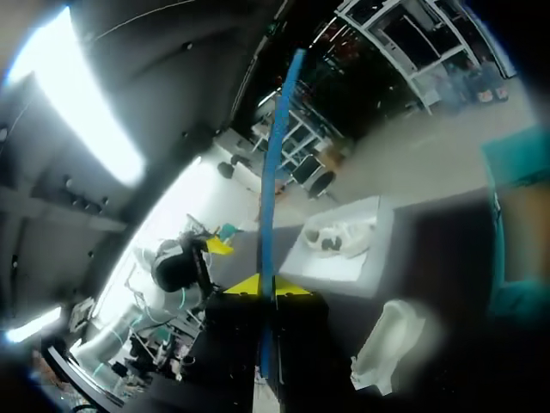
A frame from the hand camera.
[request] What's the camera's distance to the point at (135,95)?
[reply] 175 cm
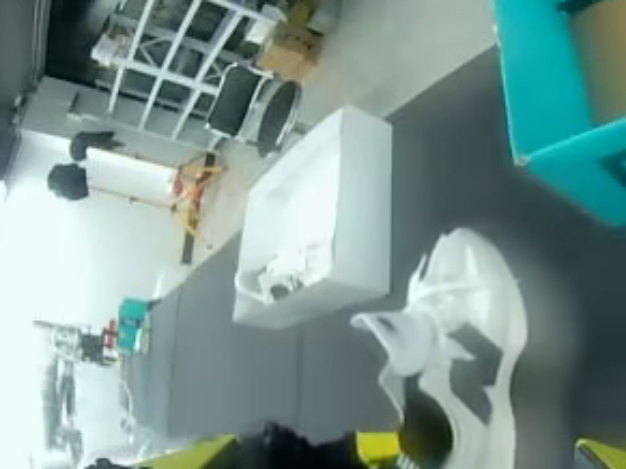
[request] What's the camera's distance to the point at (306,231)?
[reply] 89 cm
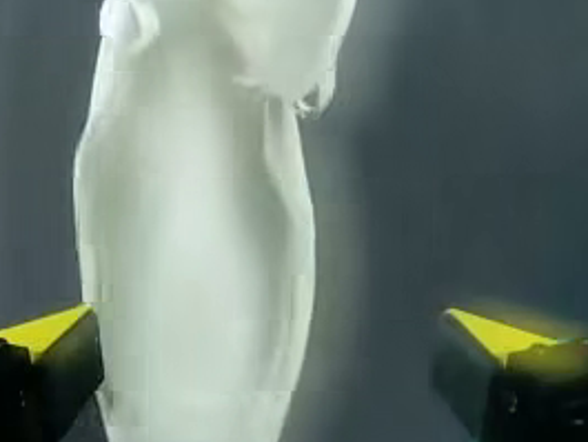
[request] What's the camera's distance to the point at (400,156)?
[reply] 24 cm
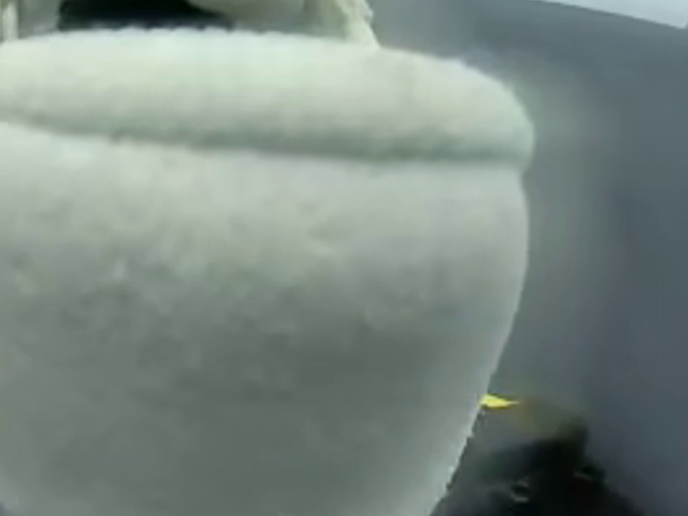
[request] What's the camera's distance to the point at (587,56)?
[reply] 31 cm
